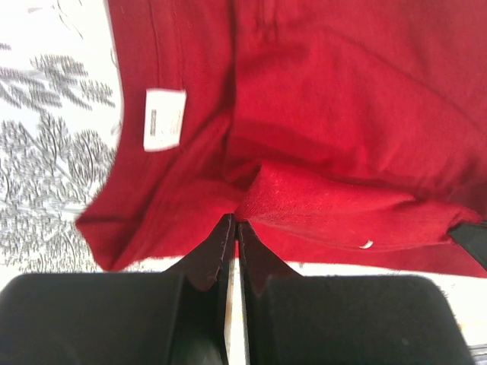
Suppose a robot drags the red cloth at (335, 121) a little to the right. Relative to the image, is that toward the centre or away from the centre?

Away from the centre.

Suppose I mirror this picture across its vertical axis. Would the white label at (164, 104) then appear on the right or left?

Right.

